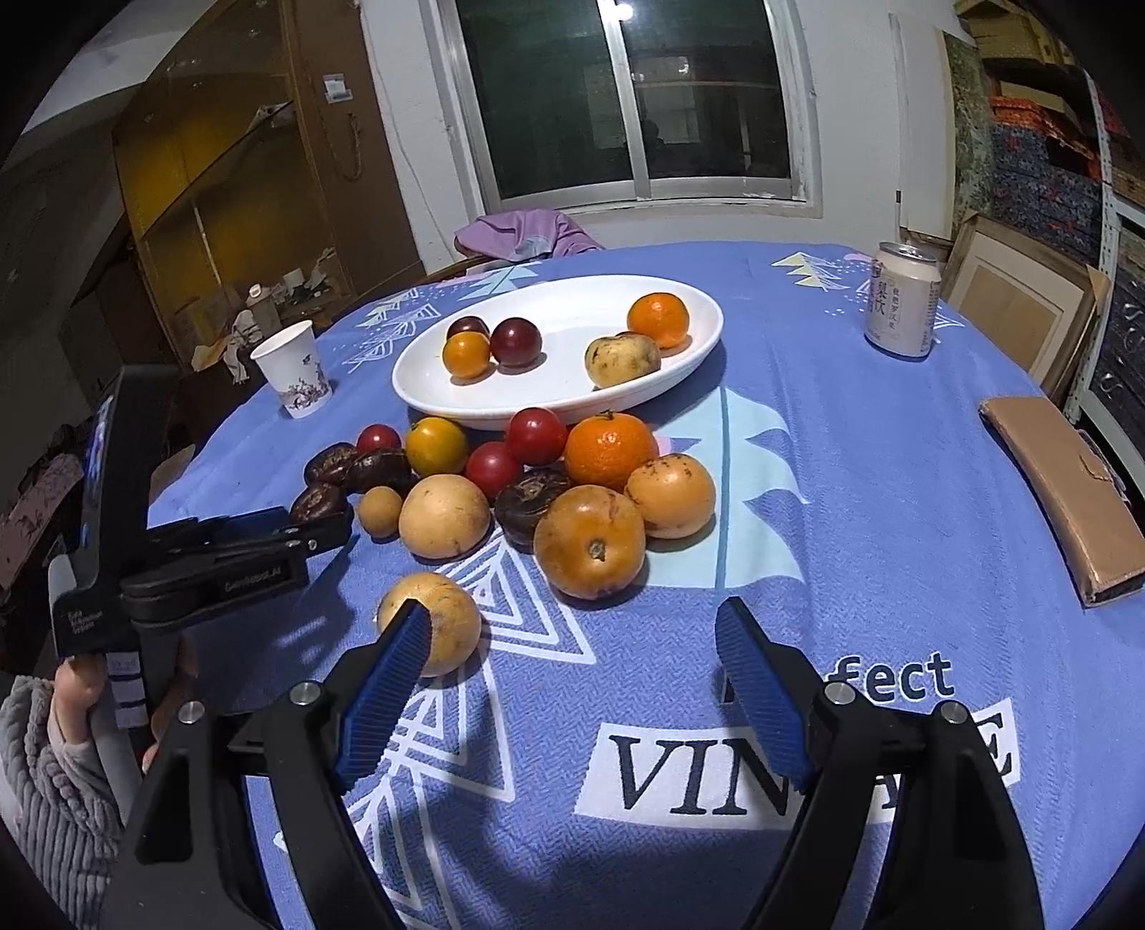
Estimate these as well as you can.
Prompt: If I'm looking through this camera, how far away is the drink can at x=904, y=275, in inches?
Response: 9.4 inches.

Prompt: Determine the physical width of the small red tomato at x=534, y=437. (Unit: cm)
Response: 3.0 centimetres.

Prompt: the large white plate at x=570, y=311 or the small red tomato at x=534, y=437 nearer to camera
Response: The small red tomato.

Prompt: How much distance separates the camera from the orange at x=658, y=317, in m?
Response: 0.288 metres.

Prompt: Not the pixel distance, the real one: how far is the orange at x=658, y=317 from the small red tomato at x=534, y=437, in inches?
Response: 5.6 inches.

